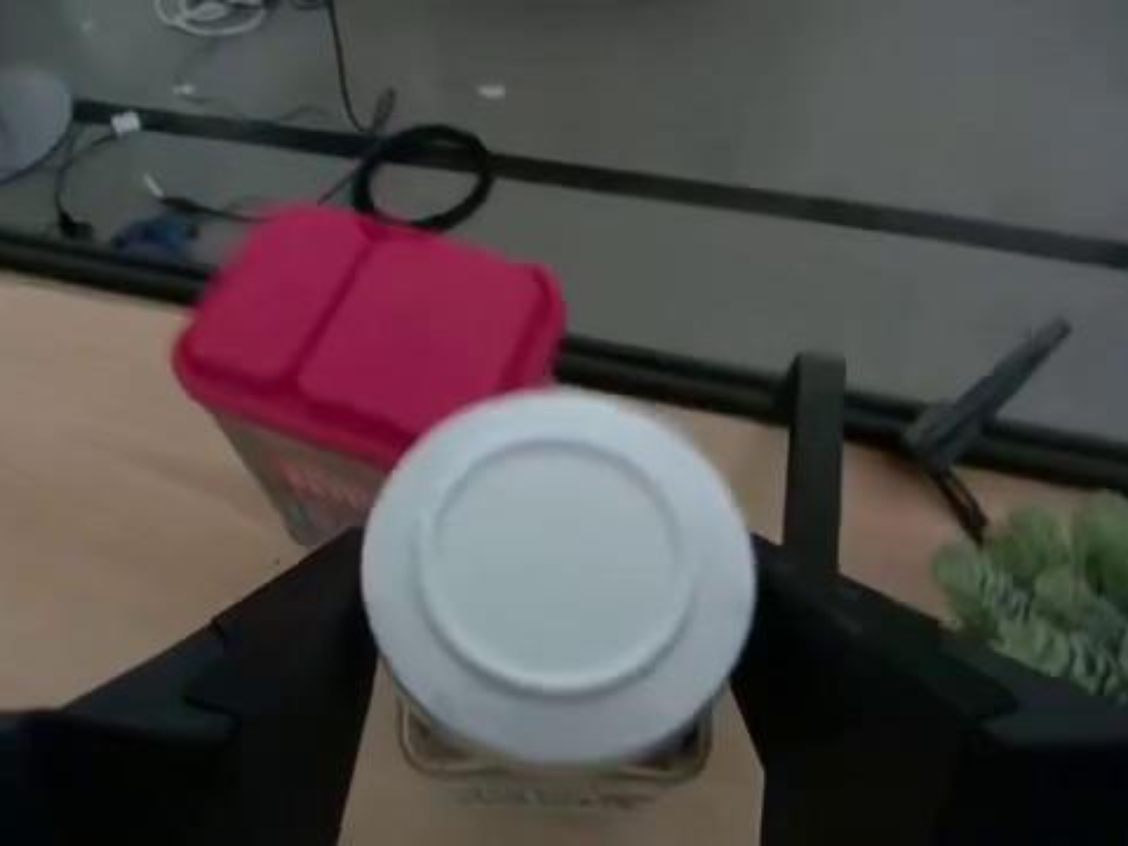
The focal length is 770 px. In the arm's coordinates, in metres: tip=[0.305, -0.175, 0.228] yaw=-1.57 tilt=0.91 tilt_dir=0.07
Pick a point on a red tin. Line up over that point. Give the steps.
Red tin: at (367, 332)
Where the gripper would land: (547, 553)
Gap right in the picture ≈ -0.030 m
Gap up in the picture ≈ 0.044 m
Picture right, in the arm's axes = (cos(yaw), sin(yaw)) = (cos(-1.57), sin(-1.57)) = (0.001, -1.000)
Picture up, in the arm's axes = (-sin(yaw), cos(yaw)) = (1.000, 0.001)
Move = gap right * picture right + gap up * picture up = -0.030 * (0.001, -1.000) + 0.044 * (1.000, 0.001) = (0.044, 0.030) m
Target = tip + move = (0.305, -0.175) + (0.044, 0.030) = (0.349, -0.145) m
Length of the move = sqrt(0.044^2 + 0.030^2) = 0.053 m
Lined up before the move (within 0.02 m)? 0.053 >= 0.02, so no
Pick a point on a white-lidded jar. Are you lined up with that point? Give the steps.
White-lidded jar: at (560, 576)
Where the gripper would land: (547, 553)
Gap right in the picture ≈ 0.001 m
Gap up in the picture ≈ -0.014 m
Picture right, in the arm's axes = (cos(yaw), sin(yaw)) = (cos(-1.57), sin(-1.57)) = (0.001, -1.000)
Picture up, in the arm's axes = (-sin(yaw), cos(yaw)) = (1.000, 0.001)
Move = gap right * picture right + gap up * picture up = 0.001 * (0.001, -1.000) + (-0.014) * (1.000, 0.001) = (-0.014, -0.001) m
Target = tip + move = (0.305, -0.175) + (-0.014, -0.001) = (0.291, -0.176) m
Length of the move = sqrt((-0.014)^2 + (-0.001)^2) = 0.014 m
Lined up (within 0.02 m)? 0.014 < 0.02, so yes
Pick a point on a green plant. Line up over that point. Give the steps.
Green plant: at (1103, 576)
Where the gripper would land: (547, 553)
Gap right in the picture ≈ 0.167 m
Gap up in the picture ≈ 0.037 m, ignoring height (the point only appears below the landing spot because of the viewpoint)
Picture right, in the arm's axes = (cos(yaw), sin(yaw)) = (cos(-1.57), sin(-1.57)) = (0.001, -1.000)
Picture up, in the arm's axes = (-sin(yaw), cos(yaw)) = (1.000, 0.001)
Move = gap right * picture right + gap up * picture up = 0.167 * (0.001, -1.000) + 0.037 * (1.000, 0.001) = (0.037, -0.167) m
Target = tip + move = (0.305, -0.175) + (0.037, -0.167) = (0.342, -0.342) m
Length of the move = sqrt(0.037^2 + (-0.167)^2) = 0.171 m
Lined up before the move (within 0.02 m)? 0.171 >= 0.02, so no
